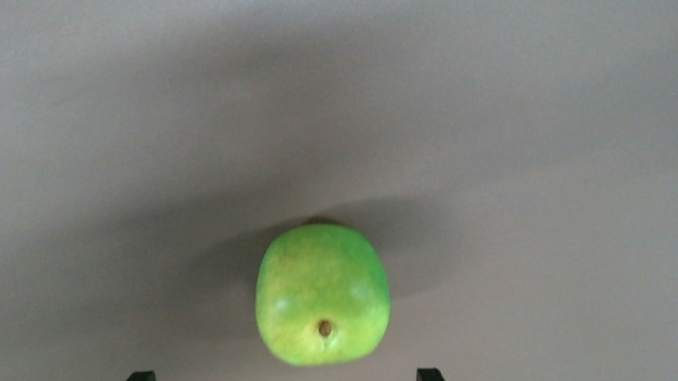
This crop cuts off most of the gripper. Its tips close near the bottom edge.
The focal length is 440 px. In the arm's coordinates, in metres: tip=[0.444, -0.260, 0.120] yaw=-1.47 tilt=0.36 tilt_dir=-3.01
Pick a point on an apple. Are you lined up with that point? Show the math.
Apple: pixel (321, 296)
Spot straight below the gripper: (292, 250)
Error right in the picture ≈ 0.016 m
Error up in the picture ≈ -0.015 m
Picture right, in the arm's axes = (cos(yaw), sin(yaw)) = (cos(-1.47), sin(-1.47)) = (0.101, -0.995)
Picture up, in the arm's axes = (-sin(yaw), cos(yaw)) = (0.995, 0.101)
Move = error right × picture right + error up × picture up = 0.016 × (0.101, -0.995) + (-0.015) × (0.995, 0.101) = (-0.013, -0.017) m
Goal = tip + move = (0.444, -0.260) + (-0.013, -0.017) = (0.431, -0.277) m
Length of the move = √((-0.013)² + (-0.017)²) = 0.021 m
Lined up (within 0.02 m)? 0.021 ≥ 0.02, so no
